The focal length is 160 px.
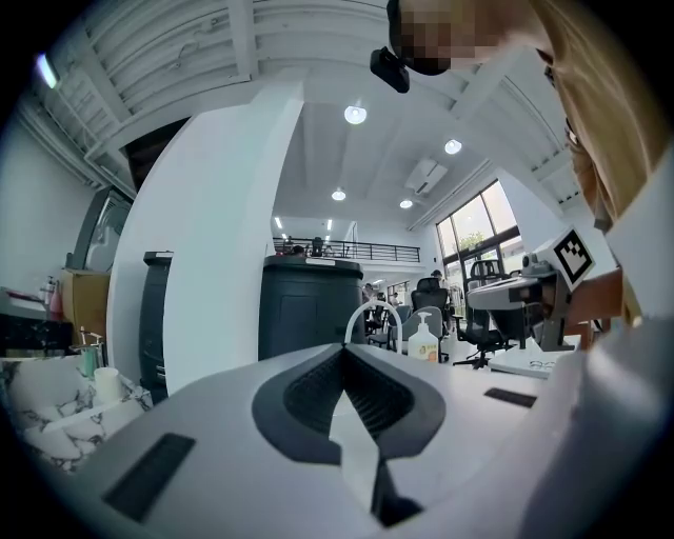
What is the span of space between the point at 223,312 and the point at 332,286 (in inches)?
18.12

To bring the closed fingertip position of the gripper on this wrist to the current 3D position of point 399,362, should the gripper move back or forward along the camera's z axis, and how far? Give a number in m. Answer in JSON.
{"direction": "back", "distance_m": 0.036}

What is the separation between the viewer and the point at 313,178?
5.042 meters

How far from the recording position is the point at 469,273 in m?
4.586

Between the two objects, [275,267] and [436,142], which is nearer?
[275,267]

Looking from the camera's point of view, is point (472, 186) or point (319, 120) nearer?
point (319, 120)

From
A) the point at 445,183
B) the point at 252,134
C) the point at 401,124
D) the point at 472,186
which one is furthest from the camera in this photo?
the point at 445,183

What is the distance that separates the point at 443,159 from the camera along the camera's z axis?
3810 millimetres

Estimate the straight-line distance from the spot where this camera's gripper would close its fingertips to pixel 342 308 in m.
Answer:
0.629

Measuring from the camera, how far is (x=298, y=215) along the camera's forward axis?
5.906 metres

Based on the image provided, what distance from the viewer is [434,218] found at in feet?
18.739

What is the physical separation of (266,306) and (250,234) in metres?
0.317

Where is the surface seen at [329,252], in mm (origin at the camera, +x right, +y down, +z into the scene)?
(-409, -582, 5778)

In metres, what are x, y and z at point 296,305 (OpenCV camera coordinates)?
(-0.187, 0.162, 0.655)

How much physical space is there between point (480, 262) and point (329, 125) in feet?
14.887

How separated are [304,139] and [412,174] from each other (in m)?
3.391

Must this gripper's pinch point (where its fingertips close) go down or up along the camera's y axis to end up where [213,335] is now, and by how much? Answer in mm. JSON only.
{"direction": "down", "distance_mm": 119}

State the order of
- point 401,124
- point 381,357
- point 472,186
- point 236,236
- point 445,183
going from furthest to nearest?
1. point 445,183
2. point 472,186
3. point 401,124
4. point 236,236
5. point 381,357

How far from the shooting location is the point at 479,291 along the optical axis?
185 mm

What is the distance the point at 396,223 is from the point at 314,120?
4.842 meters

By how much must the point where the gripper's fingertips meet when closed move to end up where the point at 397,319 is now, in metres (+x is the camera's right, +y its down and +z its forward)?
(0.183, 0.119, 0.391)

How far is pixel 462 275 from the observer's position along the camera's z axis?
4.817 meters

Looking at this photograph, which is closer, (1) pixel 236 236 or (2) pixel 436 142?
(1) pixel 236 236

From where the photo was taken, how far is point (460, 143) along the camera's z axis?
2.953 metres

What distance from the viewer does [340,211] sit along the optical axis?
6016 millimetres

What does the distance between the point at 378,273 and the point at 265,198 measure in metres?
5.776

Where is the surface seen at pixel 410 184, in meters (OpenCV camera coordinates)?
(2.370, -2.833, 4.798)
